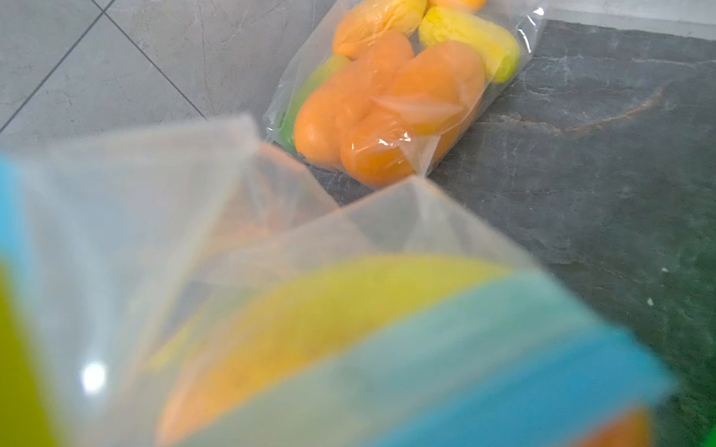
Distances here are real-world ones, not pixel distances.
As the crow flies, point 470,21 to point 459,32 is 1.3 centimetres.
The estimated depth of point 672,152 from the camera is 25.9 centimetres.
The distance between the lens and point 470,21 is 31.7 centimetres.
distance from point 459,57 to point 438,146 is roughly 7.3 centimetres
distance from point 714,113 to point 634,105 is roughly 5.0 centimetres
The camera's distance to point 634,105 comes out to 28.4 centimetres.
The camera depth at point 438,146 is 25.4 centimetres.
